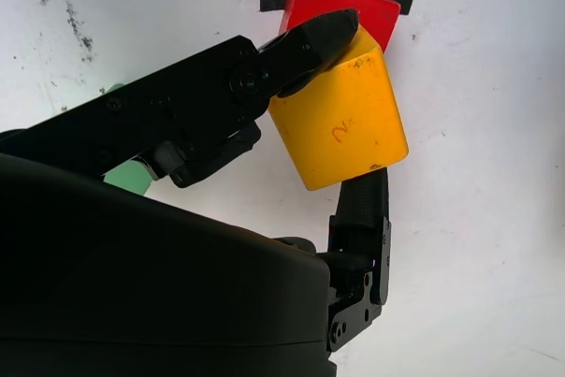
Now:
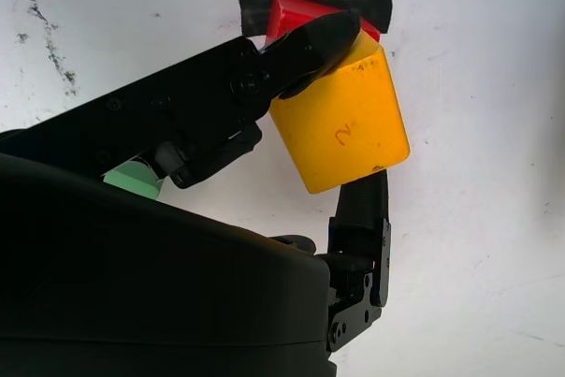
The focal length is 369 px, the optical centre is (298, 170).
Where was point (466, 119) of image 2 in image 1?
[486, 112]
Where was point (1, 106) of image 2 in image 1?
[19, 68]
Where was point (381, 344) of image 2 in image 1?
[384, 349]
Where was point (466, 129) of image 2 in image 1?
[485, 123]
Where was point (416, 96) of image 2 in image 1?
[435, 84]
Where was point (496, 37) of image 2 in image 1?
[522, 26]
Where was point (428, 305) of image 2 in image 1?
[436, 310]
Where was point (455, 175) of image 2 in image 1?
[471, 172]
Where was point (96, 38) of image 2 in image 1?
[115, 4]
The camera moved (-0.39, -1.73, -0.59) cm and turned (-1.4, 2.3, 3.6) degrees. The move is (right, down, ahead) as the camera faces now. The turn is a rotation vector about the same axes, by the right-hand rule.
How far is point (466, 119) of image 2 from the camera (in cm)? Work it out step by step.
In image 1: (486, 112)
Lens distortion: small
Without the rotation = (486, 112) rotated by (1.4, -2.3, -3.6) degrees = (464, 93)
Shift in y = 93 - 119 = -26 px
Pixels from centre = 93 - 170 = -77 px
Depth = (focal length * move down - pixels from centre * move ahead) / shift = (369 * (-1.73) - (-77) * (-0.59)) / (-26) = (-638.37 - 45.43) / (-26) = -683.8 / (-26) = 26.3 cm
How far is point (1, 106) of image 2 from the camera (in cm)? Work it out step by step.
In image 1: (19, 68)
Lens distortion: small
Without the rotation = (19, 68) rotated by (1.4, -2.3, -3.6) degrees = (-13, 74)
Shift in y = 74 - 106 = -32 px
Pixels from centre = 74 - 170 = -96 px
Depth = (focal length * move down - pixels from centre * move ahead) / shift = (369 * (-1.73) - (-96) * (-0.59)) / (-32) = (-638.37 - 56.64) / (-32) = -695.01 / (-32) = 21.7 cm
